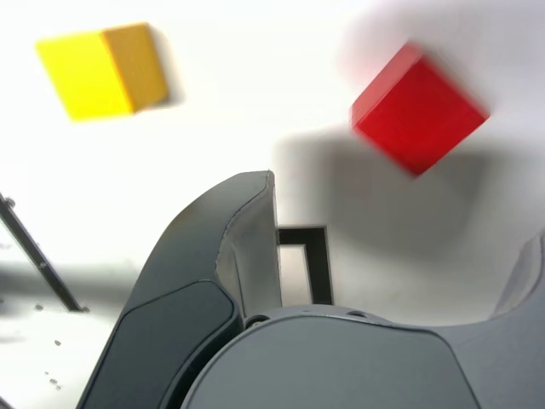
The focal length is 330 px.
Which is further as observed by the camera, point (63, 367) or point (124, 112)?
point (63, 367)

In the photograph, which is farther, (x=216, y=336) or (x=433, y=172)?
(x=433, y=172)

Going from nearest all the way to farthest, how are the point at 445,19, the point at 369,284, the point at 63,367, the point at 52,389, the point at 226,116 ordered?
the point at 445,19, the point at 226,116, the point at 369,284, the point at 63,367, the point at 52,389

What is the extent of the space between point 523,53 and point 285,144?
0.124m

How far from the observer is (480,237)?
8.24 inches

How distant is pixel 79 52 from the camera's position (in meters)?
0.154

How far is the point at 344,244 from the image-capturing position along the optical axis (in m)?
0.234

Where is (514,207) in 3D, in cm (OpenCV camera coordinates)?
(14.5, 0.2, 19.4)

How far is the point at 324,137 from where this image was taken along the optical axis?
195mm

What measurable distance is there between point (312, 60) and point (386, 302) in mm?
185

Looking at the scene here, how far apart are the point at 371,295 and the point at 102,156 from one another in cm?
22.4

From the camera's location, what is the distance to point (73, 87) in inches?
6.46

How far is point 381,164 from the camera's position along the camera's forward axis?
0.197 meters

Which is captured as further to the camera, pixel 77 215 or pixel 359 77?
pixel 77 215

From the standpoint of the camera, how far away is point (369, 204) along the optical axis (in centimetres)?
21.3

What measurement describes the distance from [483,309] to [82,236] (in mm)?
326

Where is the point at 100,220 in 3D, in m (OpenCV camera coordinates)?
(-0.139, 0.013, 0.271)

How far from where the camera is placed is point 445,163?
18.8cm

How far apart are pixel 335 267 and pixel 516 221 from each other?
11.7 cm

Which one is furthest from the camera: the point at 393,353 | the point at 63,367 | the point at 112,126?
the point at 63,367

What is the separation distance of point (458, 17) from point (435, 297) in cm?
18.4

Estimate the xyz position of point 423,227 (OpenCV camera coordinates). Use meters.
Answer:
(0.100, 0.015, 0.214)

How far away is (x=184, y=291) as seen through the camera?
73mm
